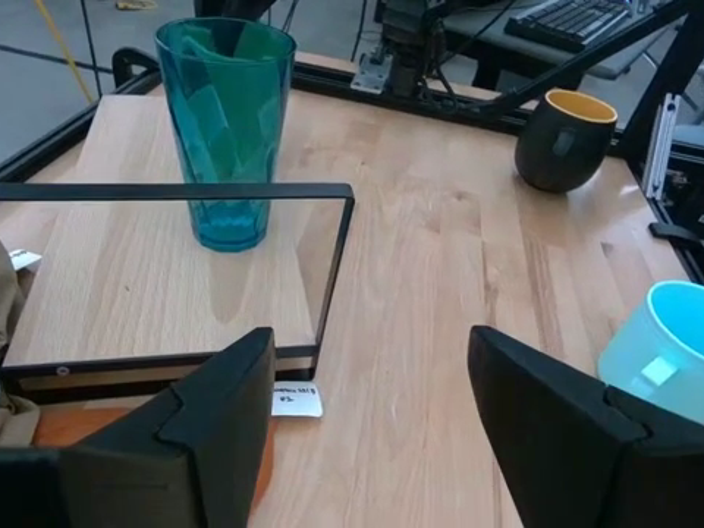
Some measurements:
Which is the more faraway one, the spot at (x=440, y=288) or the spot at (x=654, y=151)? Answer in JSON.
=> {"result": "spot at (x=654, y=151)"}
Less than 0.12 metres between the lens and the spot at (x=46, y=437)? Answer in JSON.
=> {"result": false}
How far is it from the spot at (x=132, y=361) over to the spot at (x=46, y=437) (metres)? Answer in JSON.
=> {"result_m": 0.068}
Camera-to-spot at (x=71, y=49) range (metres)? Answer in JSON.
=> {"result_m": 2.911}
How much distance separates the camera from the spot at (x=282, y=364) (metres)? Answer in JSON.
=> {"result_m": 0.343}
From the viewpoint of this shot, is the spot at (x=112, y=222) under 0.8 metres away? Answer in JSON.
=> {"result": true}
